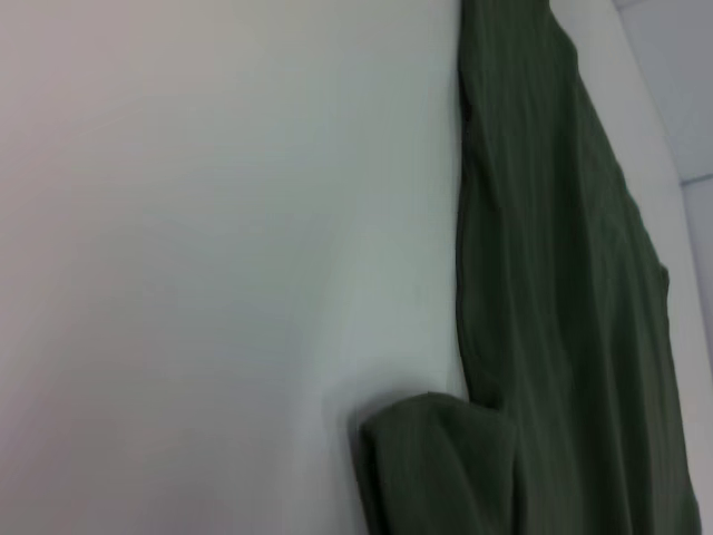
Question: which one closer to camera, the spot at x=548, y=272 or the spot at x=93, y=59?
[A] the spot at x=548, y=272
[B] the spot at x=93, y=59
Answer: B

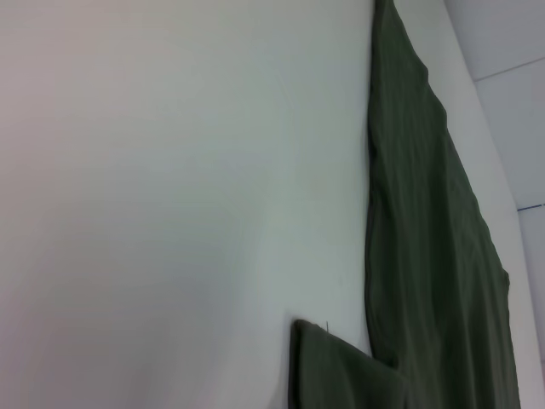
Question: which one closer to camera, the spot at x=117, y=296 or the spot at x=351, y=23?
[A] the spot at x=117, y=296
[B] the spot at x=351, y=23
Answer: A

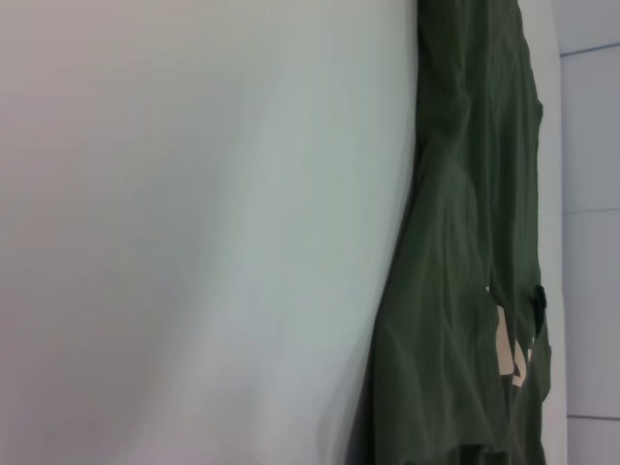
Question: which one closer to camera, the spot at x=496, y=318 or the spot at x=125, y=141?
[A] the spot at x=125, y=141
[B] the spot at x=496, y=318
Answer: A

